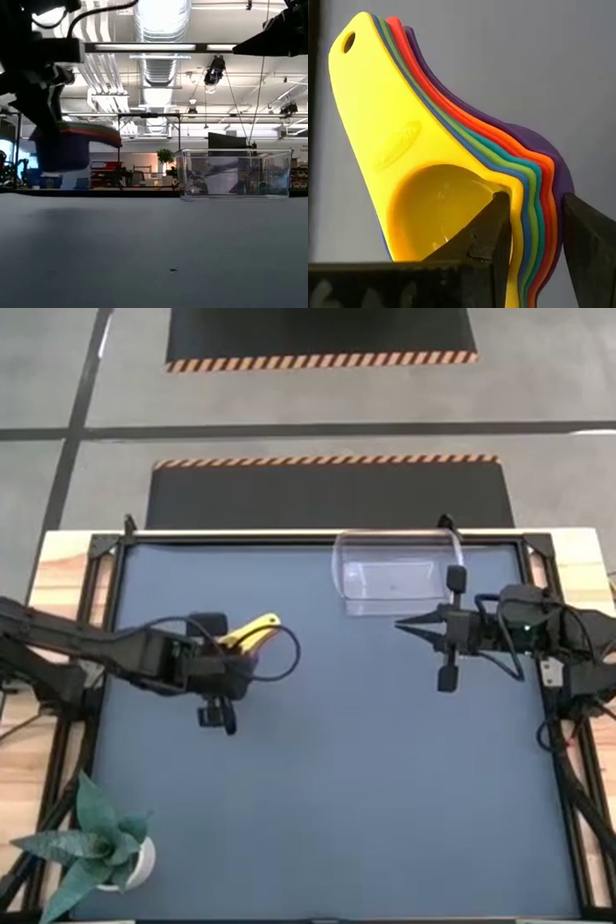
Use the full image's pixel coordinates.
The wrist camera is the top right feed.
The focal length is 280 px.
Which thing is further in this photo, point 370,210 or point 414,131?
point 370,210

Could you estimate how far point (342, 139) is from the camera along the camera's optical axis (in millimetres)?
330

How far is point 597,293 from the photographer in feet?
0.212

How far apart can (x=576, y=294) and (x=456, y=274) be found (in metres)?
0.064

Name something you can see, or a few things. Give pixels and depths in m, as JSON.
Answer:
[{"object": "stacked bowl walls", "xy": [529, 193], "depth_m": 0.086}, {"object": "measuring cups", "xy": [448, 154], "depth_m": 0.097}]

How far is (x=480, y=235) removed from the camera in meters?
0.069

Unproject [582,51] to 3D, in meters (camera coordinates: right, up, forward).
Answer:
(0.088, 0.076, 0.191)

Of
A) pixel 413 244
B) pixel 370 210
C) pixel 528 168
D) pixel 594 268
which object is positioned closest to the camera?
pixel 594 268

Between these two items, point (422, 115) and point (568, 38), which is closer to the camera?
point (422, 115)

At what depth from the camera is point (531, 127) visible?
210 mm

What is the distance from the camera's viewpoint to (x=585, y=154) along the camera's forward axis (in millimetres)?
187

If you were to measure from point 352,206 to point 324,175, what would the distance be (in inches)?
2.26

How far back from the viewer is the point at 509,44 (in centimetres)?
22.4

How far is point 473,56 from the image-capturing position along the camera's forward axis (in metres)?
0.243

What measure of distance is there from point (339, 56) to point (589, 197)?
0.168 meters

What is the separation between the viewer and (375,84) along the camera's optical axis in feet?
0.383

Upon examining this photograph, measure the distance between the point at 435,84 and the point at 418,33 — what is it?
18.4cm

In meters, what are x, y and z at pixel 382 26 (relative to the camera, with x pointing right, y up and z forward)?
(-0.033, 0.054, 0.125)
